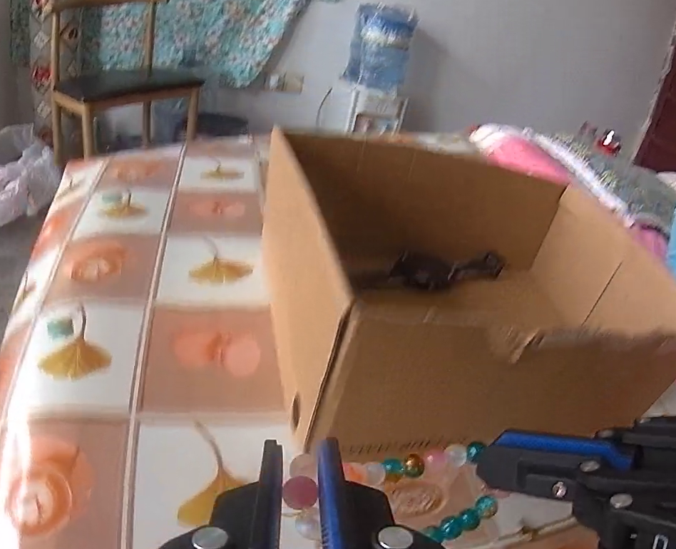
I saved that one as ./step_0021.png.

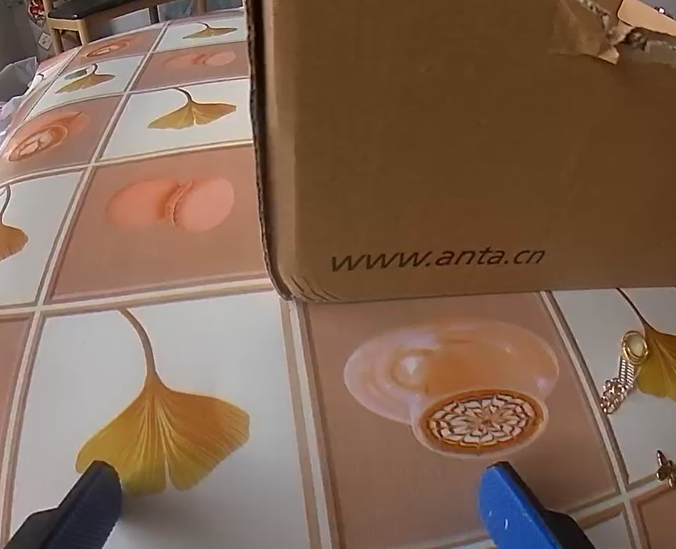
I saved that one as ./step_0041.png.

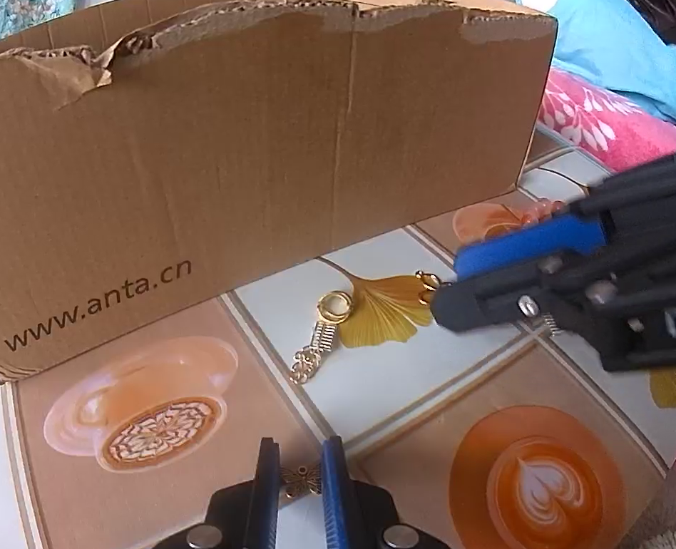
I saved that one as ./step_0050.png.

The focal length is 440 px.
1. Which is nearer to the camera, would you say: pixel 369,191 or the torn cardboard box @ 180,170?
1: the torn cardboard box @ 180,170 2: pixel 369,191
1
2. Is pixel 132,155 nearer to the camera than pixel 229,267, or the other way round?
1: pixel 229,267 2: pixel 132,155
2
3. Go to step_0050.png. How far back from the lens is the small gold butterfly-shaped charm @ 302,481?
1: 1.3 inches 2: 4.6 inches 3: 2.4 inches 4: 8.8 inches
2
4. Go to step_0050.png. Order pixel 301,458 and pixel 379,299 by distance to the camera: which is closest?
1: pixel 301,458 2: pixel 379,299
1
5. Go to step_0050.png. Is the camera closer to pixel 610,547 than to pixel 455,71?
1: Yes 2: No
1
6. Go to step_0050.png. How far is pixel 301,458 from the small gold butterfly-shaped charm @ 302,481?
0.3 inches
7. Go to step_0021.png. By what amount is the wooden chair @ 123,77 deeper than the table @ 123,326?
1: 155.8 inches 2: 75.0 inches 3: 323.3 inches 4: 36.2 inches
4
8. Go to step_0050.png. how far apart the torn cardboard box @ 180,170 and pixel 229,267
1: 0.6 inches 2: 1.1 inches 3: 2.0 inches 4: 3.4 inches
3
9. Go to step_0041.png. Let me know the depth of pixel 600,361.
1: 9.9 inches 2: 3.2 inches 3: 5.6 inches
3
